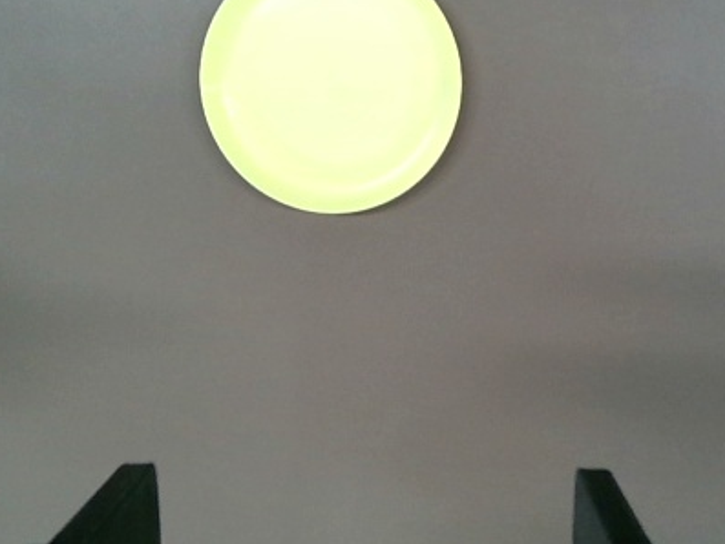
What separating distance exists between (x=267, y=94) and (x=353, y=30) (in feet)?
0.253

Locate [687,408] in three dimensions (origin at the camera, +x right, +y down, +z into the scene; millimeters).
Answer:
(258, 108, 546)

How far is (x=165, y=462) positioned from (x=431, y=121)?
35.5 centimetres

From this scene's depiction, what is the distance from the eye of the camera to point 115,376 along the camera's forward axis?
0.590 m

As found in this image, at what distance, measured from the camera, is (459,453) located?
0.577m

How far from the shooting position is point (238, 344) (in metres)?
0.572

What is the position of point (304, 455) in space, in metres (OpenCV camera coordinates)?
(-0.046, 0.149, 0.591)

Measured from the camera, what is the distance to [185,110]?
1.730 ft

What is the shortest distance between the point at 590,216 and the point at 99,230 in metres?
0.374

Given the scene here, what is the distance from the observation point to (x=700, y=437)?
55.2 centimetres

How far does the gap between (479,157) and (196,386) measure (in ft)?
0.948

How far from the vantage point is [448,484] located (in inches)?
23.03

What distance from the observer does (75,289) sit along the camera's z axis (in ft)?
1.882

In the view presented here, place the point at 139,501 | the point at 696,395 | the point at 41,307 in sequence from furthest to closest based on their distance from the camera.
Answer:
the point at 41,307
the point at 696,395
the point at 139,501

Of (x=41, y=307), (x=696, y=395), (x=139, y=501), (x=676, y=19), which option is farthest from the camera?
(x=41, y=307)

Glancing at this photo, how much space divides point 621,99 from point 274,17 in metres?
0.255

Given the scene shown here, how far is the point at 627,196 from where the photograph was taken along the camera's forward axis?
0.509 metres

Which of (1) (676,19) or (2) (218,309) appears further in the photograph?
(2) (218,309)

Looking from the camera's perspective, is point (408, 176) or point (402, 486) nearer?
point (408, 176)

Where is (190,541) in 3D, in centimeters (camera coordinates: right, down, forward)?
(-14.4, 22.7, 62.4)

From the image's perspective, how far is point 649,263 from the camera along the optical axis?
1.706 ft

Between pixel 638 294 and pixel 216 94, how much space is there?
348mm

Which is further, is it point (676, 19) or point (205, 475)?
point (205, 475)
